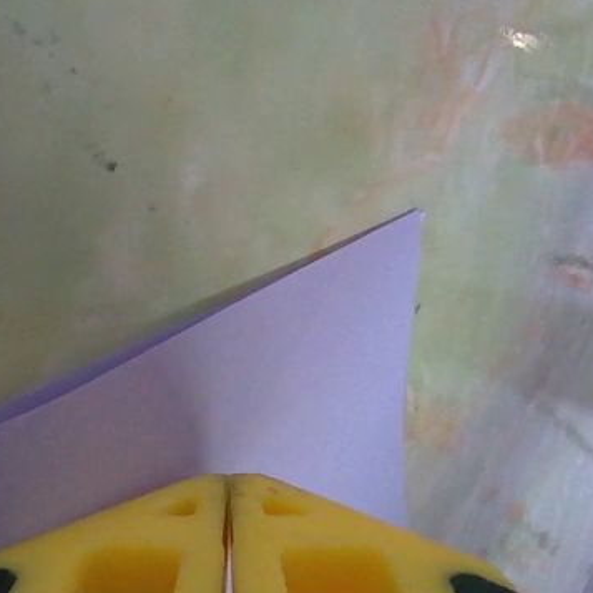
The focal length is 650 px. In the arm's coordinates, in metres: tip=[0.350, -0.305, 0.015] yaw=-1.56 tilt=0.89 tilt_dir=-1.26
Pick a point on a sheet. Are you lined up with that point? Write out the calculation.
Sheet: pixel (254, 377)
Spot straight below the gripper: (214, 457)
Offset right in the picture ~ 0.009 m
Offset up in the picture ~ 0.010 m
Picture right, in the arm's axes = (cos(yaw), sin(yaw)) = (cos(-1.56), sin(-1.56)) = (0.011, -1.000)
Picture up, in the arm's axes = (-sin(yaw), cos(yaw)) = (1.000, 0.011)
Move = offset right * picture right + offset up * picture up = 0.009 * (0.011, -1.000) + 0.010 * (1.000, 0.011) = (0.010, -0.009) m
New position = tip + move = (0.350, -0.305) + (0.010, -0.009) = (0.360, -0.314) m
Length of the move = sqrt(0.010**2 + (-0.009)**2) = 0.013 m
Lined up (within 0.02 m)? 0.013 < 0.02, so yes
